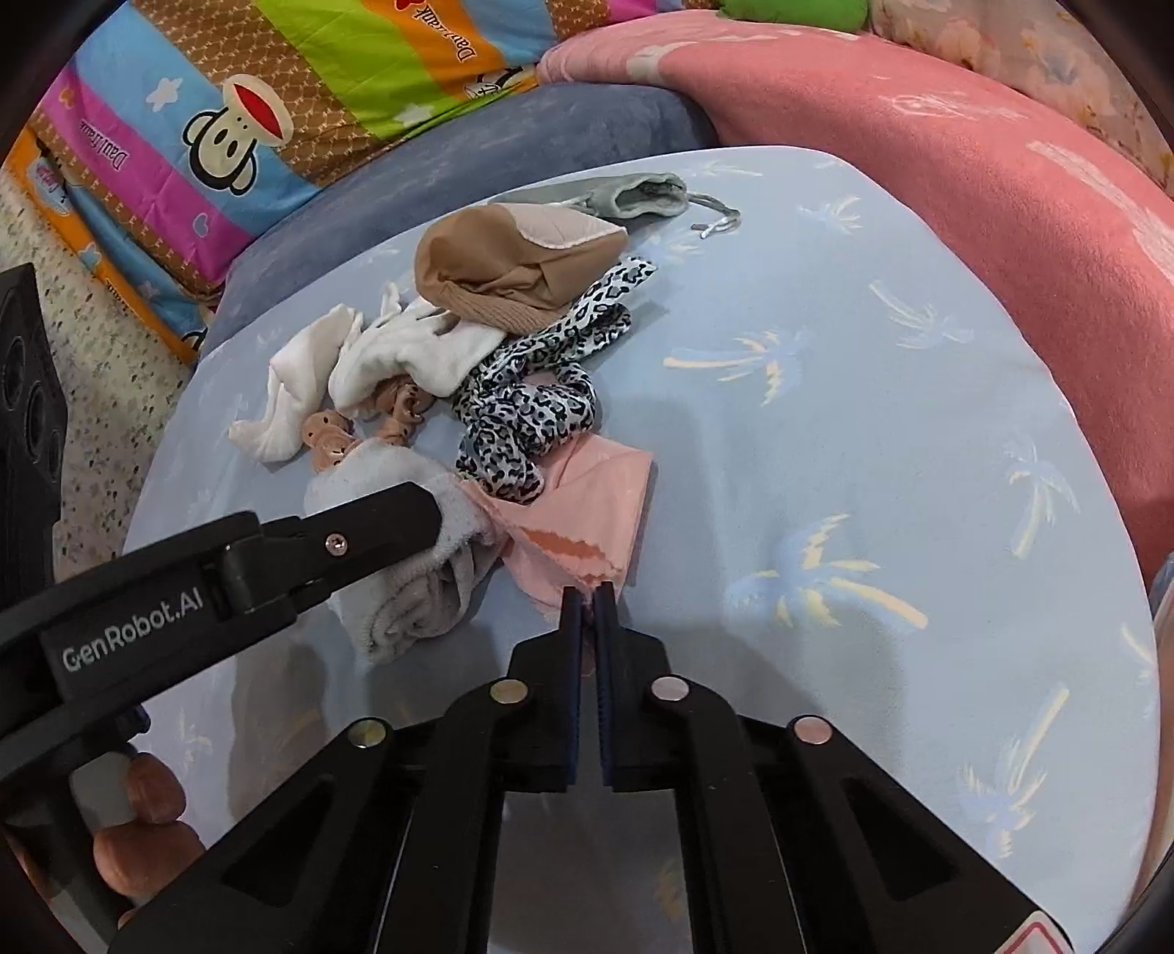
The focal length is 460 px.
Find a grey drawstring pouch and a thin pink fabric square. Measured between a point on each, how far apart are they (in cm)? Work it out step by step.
Grey drawstring pouch: at (624, 195), depth ≈ 18.2 cm
Thin pink fabric square: at (587, 514), depth ≈ 13.1 cm
Offset across the image ≈ 14.9 cm
Depth offset = 18.2 − 13.1 = 5.1 cm
Total distance = √(offset across the image² + depth offset²) = √(14.9² + 5.1²) = 15.7 cm
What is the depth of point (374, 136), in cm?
53.9
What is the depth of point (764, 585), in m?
0.117
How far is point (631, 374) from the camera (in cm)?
16.3
